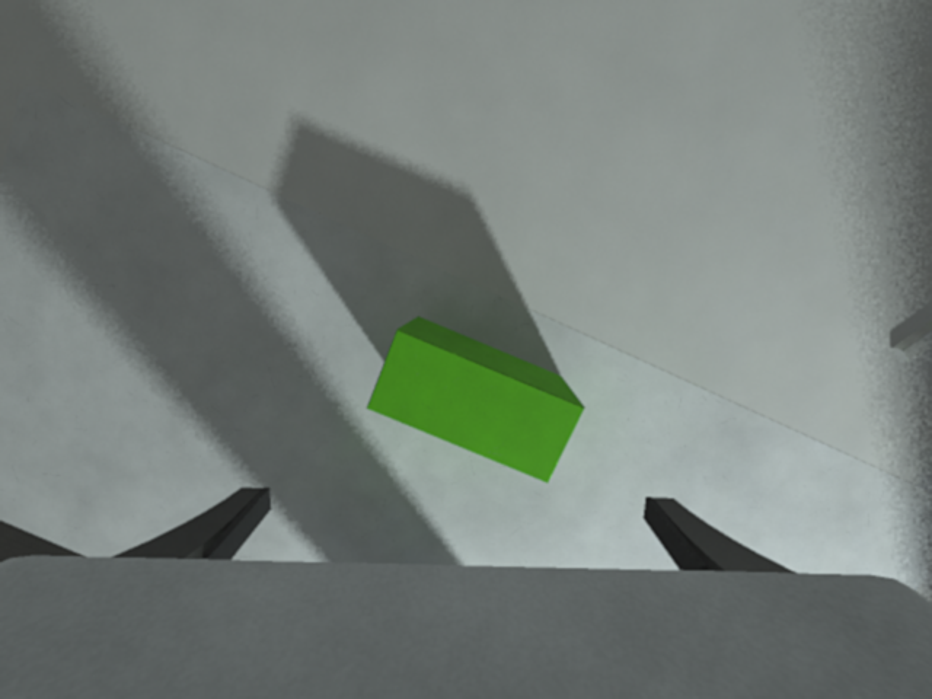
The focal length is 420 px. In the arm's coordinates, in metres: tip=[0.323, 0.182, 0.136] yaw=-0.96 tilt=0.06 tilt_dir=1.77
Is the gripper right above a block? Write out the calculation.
Block: at (476, 398)
Going straight down, the gripper lands at: (472, 391)
Gap right in the image ≈ 0.003 m
Gap up in the image ≈ -0.003 m
Image right, in the arm's axes = (cos(yaw), sin(yaw)) = (cos(-0.96), sin(-0.96)) = (0.574, -0.819)
Image up, in the arm's axes = (-sin(yaw), cos(yaw)) = (0.819, 0.574)
Move = gap right * image right + gap up * image up = 0.003 * (0.574, -0.819) + (-0.003) * (0.819, 0.574) = (-0.001, -0.004) m
New position = tip + move = (0.323, 0.182) + (-0.001, -0.004) = (0.322, 0.178) m
Length of the move = sqrt((-0.001)^2 + (-0.004)^2) = 0.004 m
Lined up (within 0.02 m)? 0.004 < 0.02, so yes
